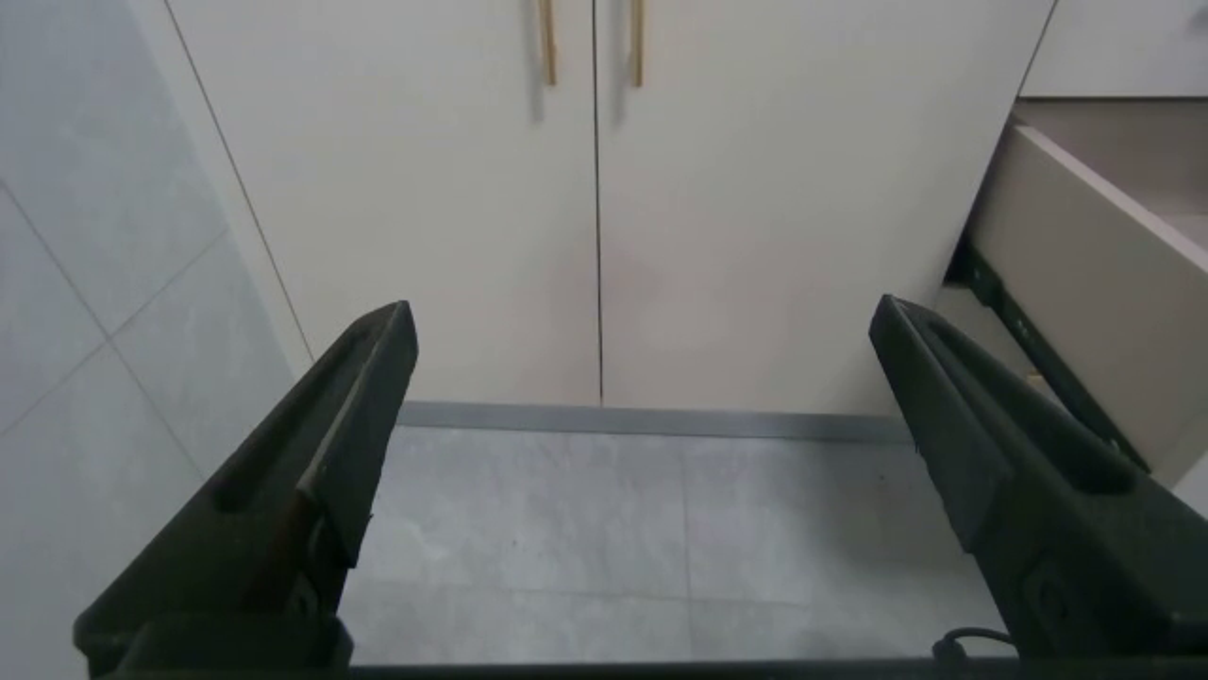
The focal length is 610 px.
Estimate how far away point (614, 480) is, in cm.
96.7
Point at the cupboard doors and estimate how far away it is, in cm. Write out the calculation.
Pixel: (755, 189)
Edge pixels: (601, 206), (969, 206)
Apparent span = 969 - 601 = 368 px
Physical span: about 42.2 cm
Depth = focal length * physical span / apparent span = 610 * 42.2 / 368 = 70.0 cm
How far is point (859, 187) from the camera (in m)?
0.687
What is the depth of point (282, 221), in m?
0.733
